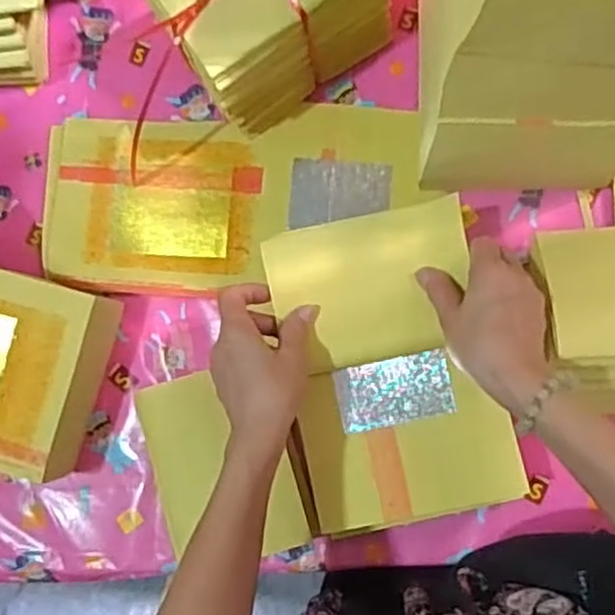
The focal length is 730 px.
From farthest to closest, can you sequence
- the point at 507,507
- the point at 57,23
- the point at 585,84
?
the point at 57,23 > the point at 507,507 > the point at 585,84

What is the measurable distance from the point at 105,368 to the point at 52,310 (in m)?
0.088

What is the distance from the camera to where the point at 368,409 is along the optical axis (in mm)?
571

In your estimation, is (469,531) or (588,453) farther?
(469,531)

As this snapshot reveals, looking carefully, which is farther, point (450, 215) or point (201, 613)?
point (450, 215)

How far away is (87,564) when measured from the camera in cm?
63.2

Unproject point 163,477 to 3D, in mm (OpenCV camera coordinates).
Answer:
(-124, 148, 616)

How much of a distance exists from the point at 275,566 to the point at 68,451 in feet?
0.669

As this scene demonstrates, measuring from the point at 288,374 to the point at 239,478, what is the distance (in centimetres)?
8.6

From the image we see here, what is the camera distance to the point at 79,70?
2.241ft

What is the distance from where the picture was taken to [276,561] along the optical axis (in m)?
0.624

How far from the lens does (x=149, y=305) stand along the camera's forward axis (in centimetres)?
65.7

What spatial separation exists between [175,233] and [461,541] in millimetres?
367

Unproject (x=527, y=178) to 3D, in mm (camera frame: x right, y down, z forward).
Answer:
(193, -111, 643)

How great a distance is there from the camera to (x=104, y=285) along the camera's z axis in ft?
2.135

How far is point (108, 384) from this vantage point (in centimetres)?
65.3

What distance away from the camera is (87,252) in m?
0.657

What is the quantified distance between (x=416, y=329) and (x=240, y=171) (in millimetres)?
221

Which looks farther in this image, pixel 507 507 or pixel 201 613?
pixel 507 507

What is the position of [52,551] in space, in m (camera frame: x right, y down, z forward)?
(-0.227, 0.218, 0.634)

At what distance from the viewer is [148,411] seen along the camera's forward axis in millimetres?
621

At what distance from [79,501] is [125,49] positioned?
417 millimetres

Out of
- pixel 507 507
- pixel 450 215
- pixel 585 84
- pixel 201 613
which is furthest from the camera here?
pixel 507 507
